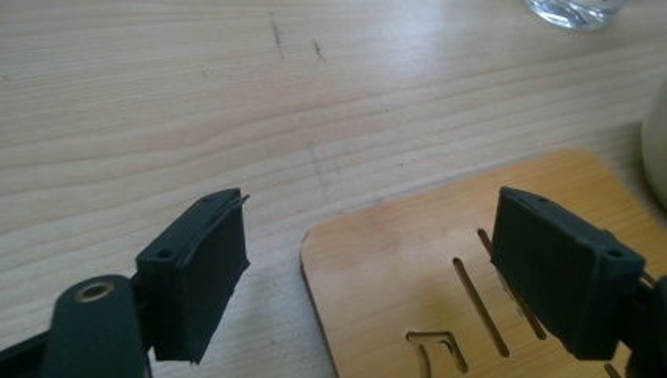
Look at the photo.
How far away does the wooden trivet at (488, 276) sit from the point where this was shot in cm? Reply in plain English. Maybe 12.7 cm.
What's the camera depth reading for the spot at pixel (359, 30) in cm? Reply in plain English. I'd say 20.5 cm.
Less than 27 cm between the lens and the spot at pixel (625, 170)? yes
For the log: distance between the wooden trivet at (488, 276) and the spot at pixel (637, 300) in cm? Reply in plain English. I'd say 6.4 cm.
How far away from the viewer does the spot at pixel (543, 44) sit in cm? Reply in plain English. I'd say 21.3 cm.
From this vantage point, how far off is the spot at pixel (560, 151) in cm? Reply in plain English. It's roughly 16.0 cm from the lens.
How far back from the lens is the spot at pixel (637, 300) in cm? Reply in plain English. Around 6.4 cm.
